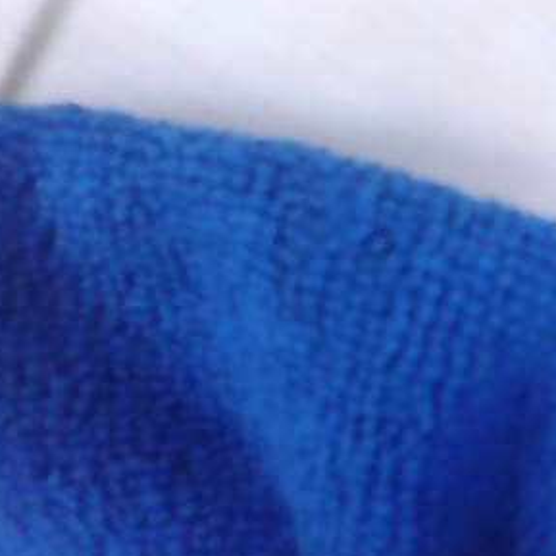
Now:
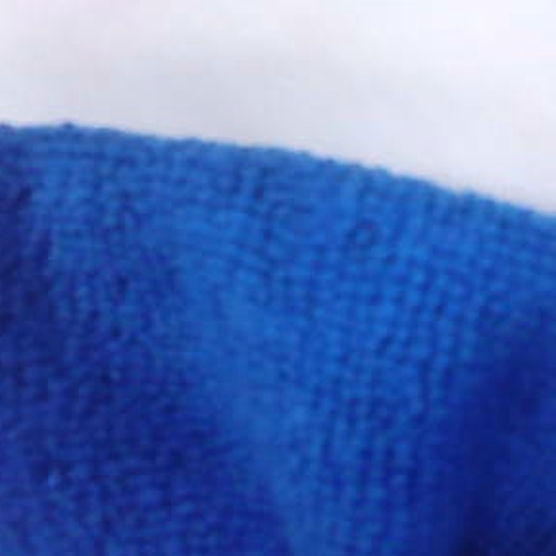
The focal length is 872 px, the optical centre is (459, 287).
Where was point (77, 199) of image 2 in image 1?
moved
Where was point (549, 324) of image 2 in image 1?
moved
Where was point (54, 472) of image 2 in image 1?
moved
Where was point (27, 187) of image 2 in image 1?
moved
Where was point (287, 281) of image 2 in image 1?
moved
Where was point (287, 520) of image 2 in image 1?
moved
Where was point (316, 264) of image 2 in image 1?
moved
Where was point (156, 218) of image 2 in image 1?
moved
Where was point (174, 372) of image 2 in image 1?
moved
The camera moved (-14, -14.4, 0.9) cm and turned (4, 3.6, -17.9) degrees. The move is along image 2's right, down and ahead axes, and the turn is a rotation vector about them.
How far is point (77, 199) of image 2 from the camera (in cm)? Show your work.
Same point in image 1: it moved, so can't triangulate
Estimated depth ≈ 9.8 cm
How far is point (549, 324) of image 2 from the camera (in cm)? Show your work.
Same point in image 1: it moved, so can't triangulate
Estimated depth ≈ 9.3 cm
